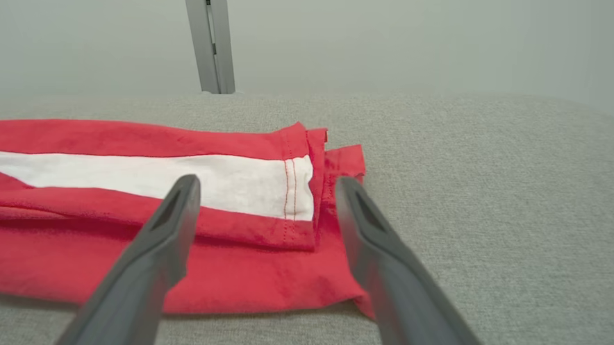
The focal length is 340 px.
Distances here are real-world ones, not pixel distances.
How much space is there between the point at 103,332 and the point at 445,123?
358 millimetres

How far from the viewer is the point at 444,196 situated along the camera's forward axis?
0.265 meters

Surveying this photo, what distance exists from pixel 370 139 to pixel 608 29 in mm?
645

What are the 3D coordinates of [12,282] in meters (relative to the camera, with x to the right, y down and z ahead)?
(-0.159, 0.061, 0.165)

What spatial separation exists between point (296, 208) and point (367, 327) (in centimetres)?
7.1

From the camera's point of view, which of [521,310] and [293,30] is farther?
[293,30]

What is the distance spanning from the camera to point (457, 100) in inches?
16.70

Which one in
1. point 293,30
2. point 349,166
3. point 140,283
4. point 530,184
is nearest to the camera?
point 140,283

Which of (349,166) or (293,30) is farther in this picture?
(293,30)

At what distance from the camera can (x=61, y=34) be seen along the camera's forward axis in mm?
621

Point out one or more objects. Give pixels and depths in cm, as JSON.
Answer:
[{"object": "garment", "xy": [88, 135], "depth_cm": 21.8}]

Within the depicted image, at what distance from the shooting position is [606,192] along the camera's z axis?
0.283 meters

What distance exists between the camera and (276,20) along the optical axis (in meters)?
0.636

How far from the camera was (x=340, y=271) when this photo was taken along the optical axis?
18.8 cm

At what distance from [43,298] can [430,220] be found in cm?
24.0

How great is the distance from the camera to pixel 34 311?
173 millimetres

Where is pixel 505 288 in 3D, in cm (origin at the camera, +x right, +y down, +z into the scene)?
(10.9, 6.4, 20.9)

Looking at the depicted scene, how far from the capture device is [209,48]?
0.662 metres
